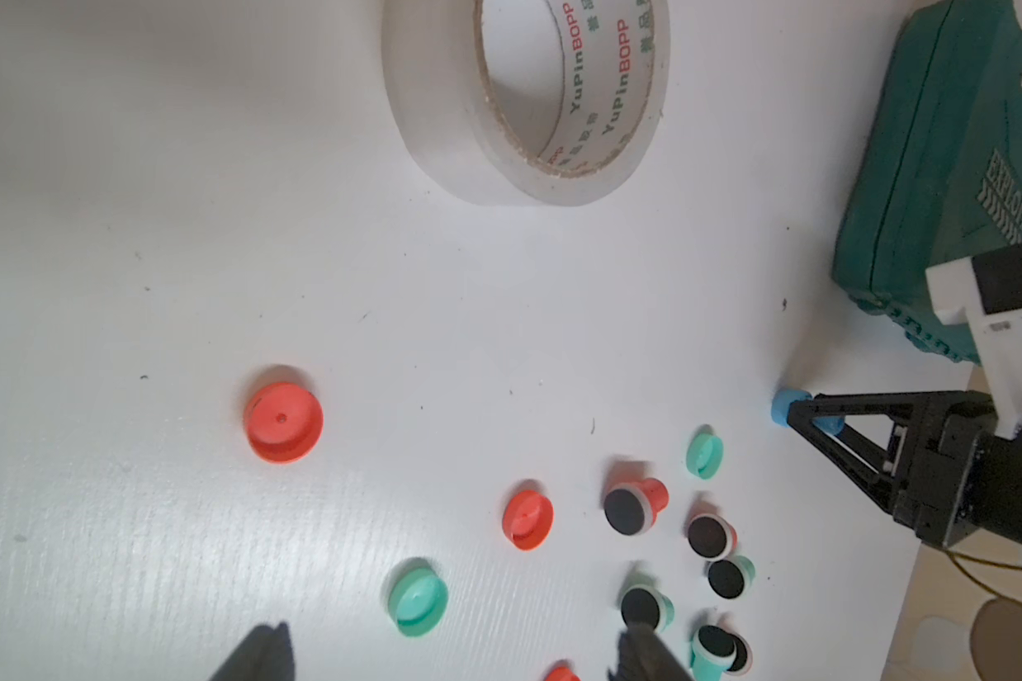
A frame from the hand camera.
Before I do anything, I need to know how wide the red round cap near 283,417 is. 26 mm
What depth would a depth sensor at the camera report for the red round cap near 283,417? 196 mm
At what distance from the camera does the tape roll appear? 222 mm
